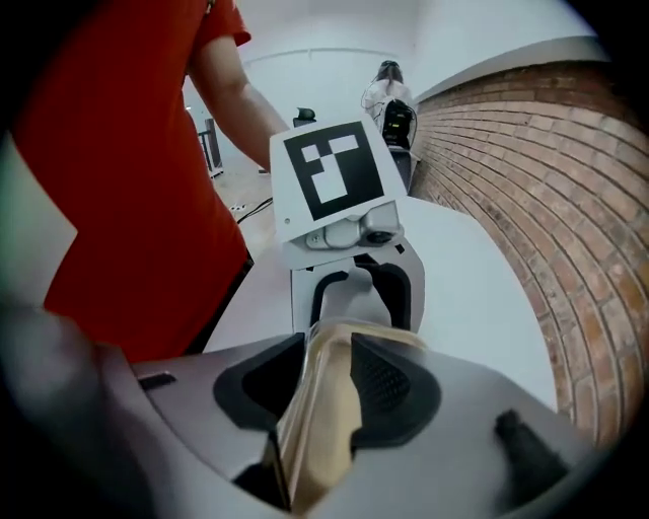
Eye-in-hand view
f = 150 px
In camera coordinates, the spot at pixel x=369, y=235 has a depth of 10.3 centimetres.
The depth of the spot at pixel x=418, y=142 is 139.7 centimetres.
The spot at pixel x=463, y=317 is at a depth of 18.3 centimetres.
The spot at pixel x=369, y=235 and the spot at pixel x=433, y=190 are 131.7 centimetres apart.
